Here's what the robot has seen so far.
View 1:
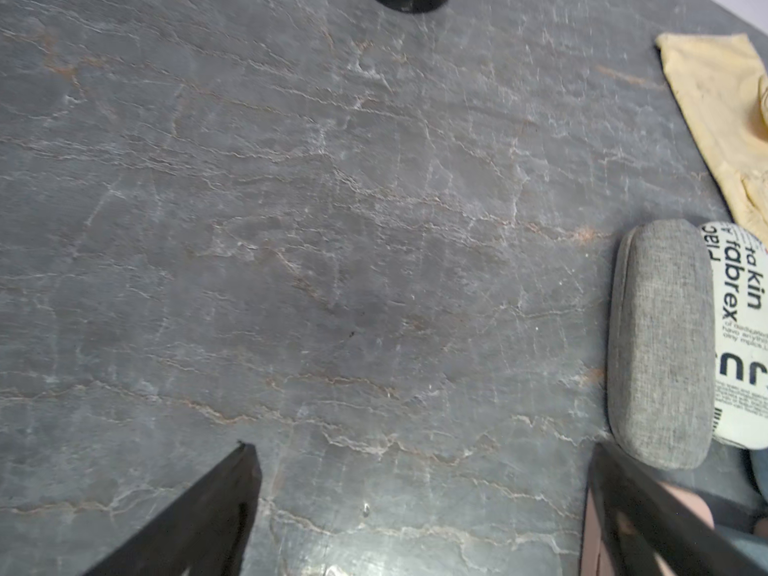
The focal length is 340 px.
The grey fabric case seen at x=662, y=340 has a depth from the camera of 8.7 inches.
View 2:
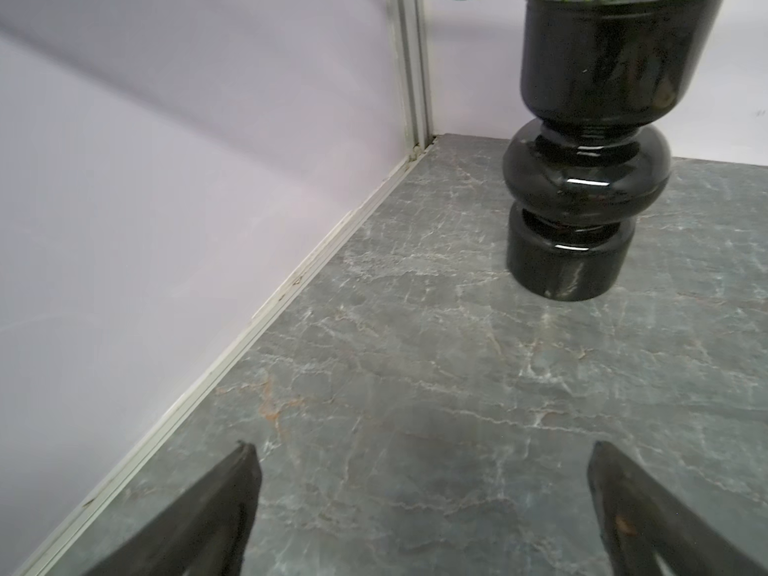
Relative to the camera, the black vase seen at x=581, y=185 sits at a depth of 8.0 inches.
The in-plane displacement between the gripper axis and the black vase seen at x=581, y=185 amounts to 4.0 inches to the right and 1.6 inches up.
